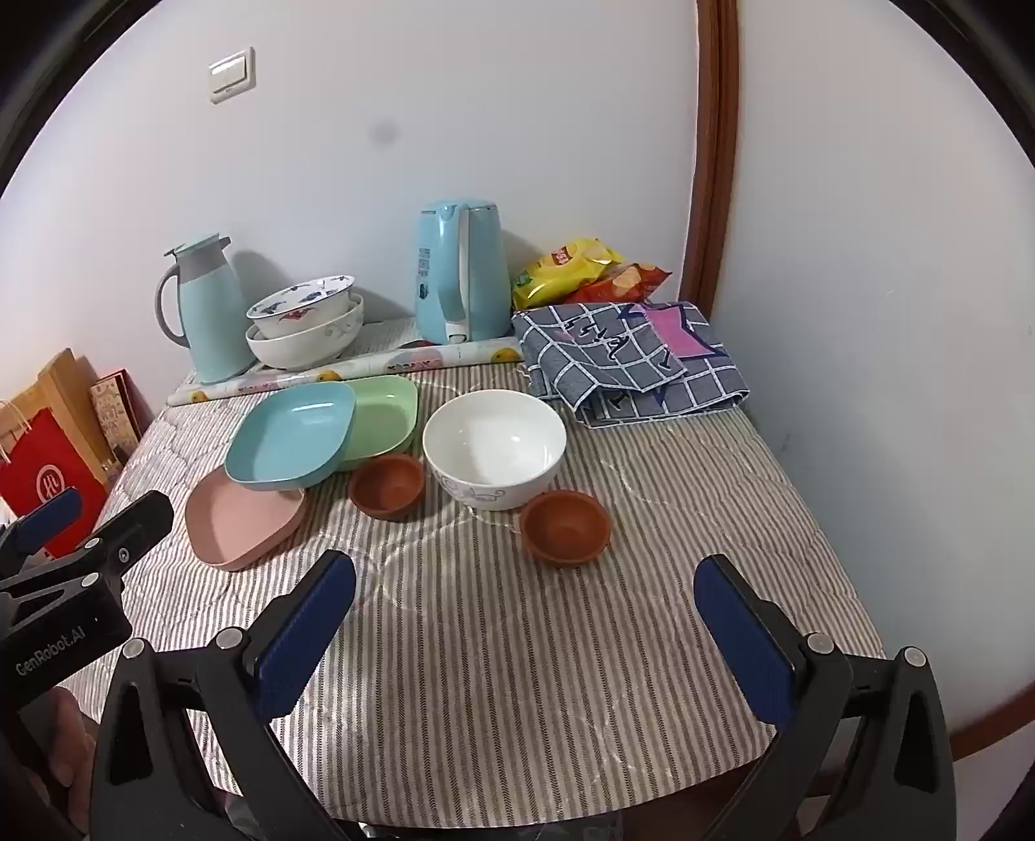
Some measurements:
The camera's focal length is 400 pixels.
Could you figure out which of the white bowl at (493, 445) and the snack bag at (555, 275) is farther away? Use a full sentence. Seen from the camera, of the white bowl at (493, 445) and the snack bag at (555, 275) the further one is the snack bag.
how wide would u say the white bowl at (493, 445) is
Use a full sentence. The physical width of the white bowl at (493, 445) comes out to 4.7 inches.
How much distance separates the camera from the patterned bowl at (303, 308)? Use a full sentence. The image puts the patterned bowl at (303, 308) at a depth of 17.7 inches.
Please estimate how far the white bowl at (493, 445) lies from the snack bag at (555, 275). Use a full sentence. Between the white bowl at (493, 445) and the snack bag at (555, 275), the distance is 12.4 inches.
